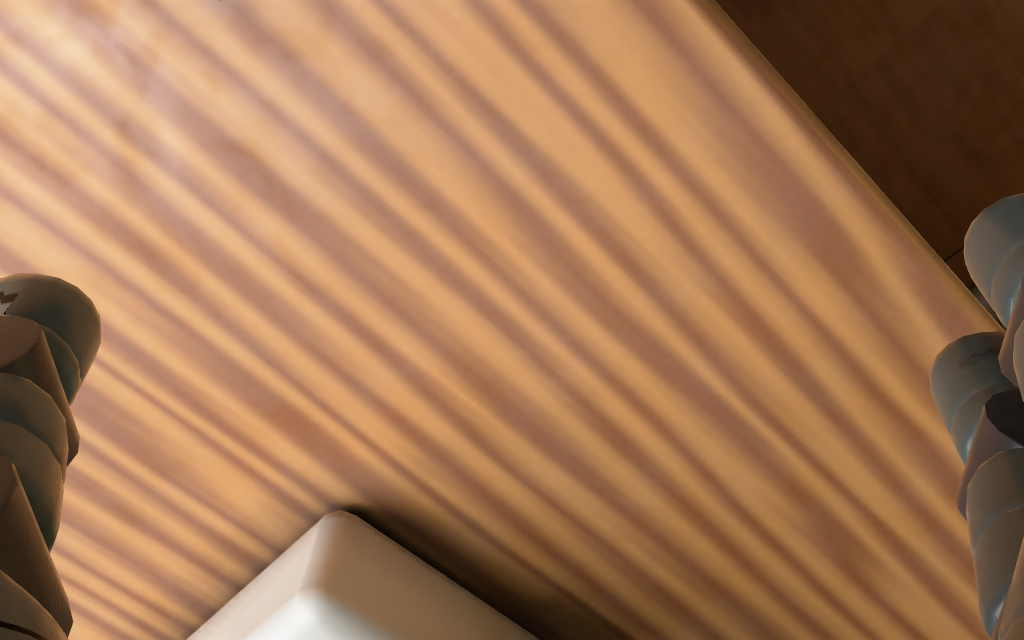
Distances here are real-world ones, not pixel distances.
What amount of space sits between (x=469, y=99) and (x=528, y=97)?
0.086ft

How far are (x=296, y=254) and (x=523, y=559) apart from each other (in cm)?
23.1

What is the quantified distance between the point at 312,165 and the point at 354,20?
0.069 metres

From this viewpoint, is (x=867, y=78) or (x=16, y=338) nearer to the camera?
(x=16, y=338)

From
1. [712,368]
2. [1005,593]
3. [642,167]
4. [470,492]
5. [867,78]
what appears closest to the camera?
[1005,593]

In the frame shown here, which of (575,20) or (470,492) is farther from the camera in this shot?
(470,492)

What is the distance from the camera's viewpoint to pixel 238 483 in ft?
1.547

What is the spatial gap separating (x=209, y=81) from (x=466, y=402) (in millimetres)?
202

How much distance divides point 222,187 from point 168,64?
58 millimetres

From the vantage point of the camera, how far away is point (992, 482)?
0.102 m

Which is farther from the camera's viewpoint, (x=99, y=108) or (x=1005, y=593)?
(x=99, y=108)

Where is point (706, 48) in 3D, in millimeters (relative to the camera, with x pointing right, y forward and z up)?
(83, 350, 116)

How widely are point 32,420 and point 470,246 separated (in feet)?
1.003

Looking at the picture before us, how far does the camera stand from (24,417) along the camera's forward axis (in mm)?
96

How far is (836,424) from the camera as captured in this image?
0.445m

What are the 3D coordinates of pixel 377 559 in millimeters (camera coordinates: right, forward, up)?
(-75, 458, -134)

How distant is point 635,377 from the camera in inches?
17.01

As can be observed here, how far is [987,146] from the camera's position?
1140 millimetres

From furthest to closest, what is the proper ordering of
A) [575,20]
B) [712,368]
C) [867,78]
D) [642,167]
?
[867,78] > [712,368] > [642,167] > [575,20]

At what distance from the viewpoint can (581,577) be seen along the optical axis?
50.3 cm

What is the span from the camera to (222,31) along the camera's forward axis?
0.350 m

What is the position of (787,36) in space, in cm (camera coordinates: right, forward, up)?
(36.0, 107.3, 37.1)

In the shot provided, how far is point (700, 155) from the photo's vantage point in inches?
14.70
